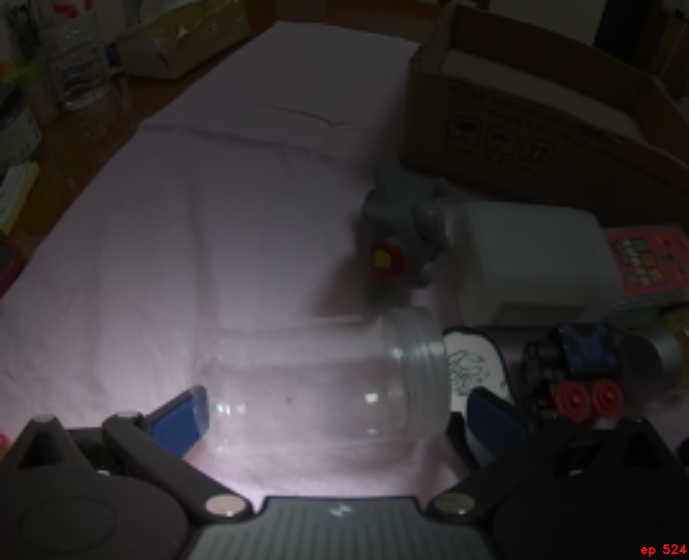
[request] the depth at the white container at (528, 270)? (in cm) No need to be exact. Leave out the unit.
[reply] 16
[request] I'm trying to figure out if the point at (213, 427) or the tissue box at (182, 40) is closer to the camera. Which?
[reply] point at (213, 427)
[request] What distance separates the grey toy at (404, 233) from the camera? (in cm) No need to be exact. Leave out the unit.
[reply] 16
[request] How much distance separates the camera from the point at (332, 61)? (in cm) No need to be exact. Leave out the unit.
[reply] 36
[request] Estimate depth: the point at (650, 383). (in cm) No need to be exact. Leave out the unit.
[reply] 14
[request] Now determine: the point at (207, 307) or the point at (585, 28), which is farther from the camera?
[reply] point at (585, 28)
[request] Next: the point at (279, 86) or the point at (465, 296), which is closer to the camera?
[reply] point at (465, 296)
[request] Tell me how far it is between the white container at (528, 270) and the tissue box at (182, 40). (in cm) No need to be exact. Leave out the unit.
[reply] 37
